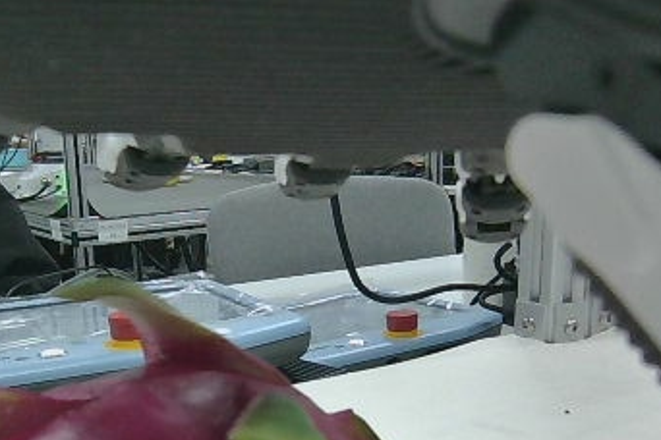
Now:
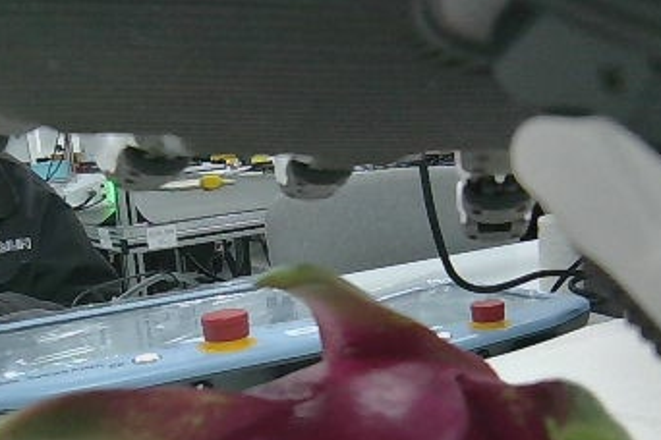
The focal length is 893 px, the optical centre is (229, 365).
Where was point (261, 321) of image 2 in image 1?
hidden
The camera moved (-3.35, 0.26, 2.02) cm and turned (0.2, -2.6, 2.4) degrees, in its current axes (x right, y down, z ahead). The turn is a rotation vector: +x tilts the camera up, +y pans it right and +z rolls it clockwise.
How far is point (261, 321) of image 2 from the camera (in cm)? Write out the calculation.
Match in image 1: hidden, so can't triangulate
Depth by eye ≈ 58.3 cm
